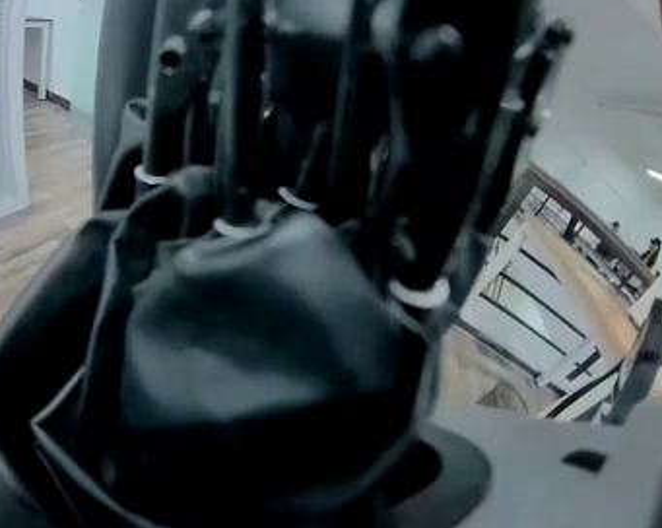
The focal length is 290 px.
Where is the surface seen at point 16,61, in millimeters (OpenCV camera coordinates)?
(-1077, -746, 491)

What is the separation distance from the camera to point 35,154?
3.620 feet

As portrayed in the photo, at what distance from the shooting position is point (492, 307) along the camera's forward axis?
2218 millimetres

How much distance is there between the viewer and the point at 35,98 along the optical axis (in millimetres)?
1533

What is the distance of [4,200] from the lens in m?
0.73

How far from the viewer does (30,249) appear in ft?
2.46

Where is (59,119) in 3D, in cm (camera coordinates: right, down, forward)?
(-213.1, -118.6, 149.6)

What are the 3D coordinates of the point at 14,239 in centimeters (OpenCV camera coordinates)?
(-125.5, -6.9, 72.5)

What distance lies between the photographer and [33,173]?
1.00 m

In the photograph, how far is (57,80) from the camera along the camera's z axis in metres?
1.49

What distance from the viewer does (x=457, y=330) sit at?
75.10 inches

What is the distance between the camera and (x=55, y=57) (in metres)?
1.38
